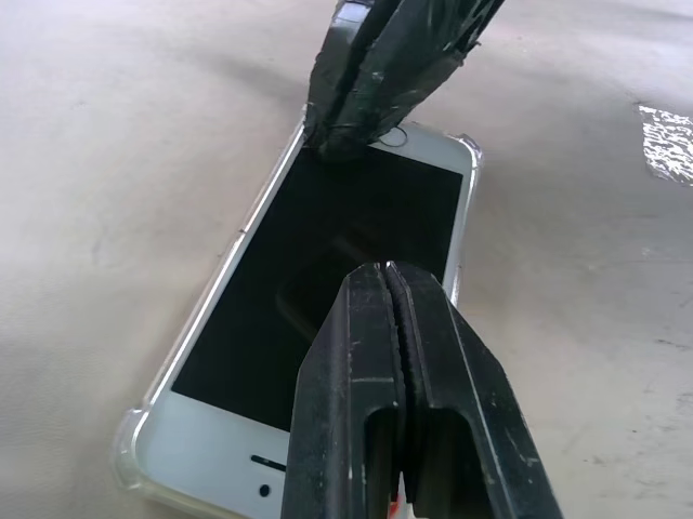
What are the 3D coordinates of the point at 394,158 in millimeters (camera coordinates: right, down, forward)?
(15, -32, 135)

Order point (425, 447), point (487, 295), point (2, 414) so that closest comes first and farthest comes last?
point (425, 447)
point (2, 414)
point (487, 295)

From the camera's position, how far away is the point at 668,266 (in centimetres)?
12.5

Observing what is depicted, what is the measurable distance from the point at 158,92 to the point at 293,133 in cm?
4.9

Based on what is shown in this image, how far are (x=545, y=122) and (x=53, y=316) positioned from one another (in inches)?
6.52

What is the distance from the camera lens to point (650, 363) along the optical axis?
107mm

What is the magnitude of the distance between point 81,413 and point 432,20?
11.5cm

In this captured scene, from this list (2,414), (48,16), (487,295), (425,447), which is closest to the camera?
(425,447)

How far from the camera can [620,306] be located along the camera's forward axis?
0.115m

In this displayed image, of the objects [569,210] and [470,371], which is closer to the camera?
[470,371]

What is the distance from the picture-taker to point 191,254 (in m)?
0.110

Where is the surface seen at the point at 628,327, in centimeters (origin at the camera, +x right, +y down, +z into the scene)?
(7.5, 1.8, 11.2)

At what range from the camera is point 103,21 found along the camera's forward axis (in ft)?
0.527

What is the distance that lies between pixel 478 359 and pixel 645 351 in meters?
0.073

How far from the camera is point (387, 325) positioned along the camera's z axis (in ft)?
0.224

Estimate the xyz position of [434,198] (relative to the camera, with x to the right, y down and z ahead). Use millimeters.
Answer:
(26, -19, 128)

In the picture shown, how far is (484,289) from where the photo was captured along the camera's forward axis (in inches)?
4.47

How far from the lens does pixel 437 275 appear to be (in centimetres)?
11.4

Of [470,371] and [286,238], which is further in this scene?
[286,238]

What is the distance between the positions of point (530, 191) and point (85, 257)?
12.9cm

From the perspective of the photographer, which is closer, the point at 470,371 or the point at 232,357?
the point at 470,371

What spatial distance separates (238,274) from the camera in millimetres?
108
